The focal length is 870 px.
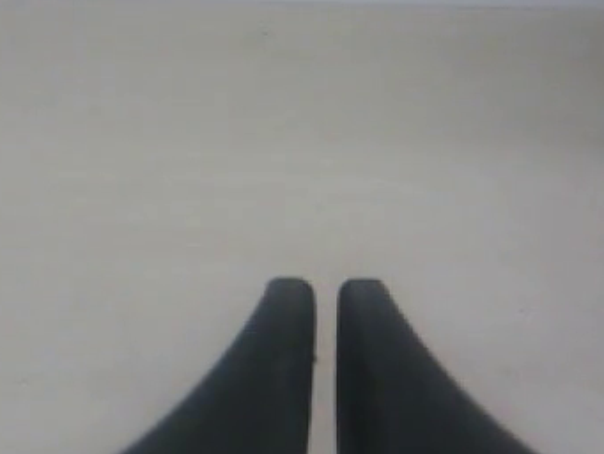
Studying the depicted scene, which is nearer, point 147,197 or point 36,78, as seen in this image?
point 147,197

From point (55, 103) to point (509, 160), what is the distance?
282 mm

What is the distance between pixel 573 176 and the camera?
18.91 inches

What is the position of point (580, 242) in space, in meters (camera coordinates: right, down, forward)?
(0.139, 0.007, 0.435)

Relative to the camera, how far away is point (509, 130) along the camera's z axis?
0.520 m

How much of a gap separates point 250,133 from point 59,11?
0.238 metres

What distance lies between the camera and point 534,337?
0.383m

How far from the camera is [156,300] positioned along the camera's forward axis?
0.407 metres

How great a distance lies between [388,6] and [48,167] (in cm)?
30.9

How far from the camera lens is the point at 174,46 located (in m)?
0.616

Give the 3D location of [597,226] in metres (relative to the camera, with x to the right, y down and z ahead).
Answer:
(0.152, 0.000, 0.445)

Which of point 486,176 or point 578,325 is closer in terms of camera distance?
point 578,325

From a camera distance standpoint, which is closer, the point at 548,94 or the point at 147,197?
the point at 147,197

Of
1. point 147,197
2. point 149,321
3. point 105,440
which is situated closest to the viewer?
point 105,440

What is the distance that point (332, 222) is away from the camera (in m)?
0.450

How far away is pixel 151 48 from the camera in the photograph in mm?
614

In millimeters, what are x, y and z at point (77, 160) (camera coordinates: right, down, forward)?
(-127, -38, 499)

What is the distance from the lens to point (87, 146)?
0.511m

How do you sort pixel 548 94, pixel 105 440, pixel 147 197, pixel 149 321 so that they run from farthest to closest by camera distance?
pixel 548 94
pixel 147 197
pixel 149 321
pixel 105 440

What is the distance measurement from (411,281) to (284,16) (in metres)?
0.314

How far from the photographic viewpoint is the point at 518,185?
0.475 m

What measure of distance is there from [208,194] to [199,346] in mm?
113

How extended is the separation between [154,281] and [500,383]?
0.538 ft
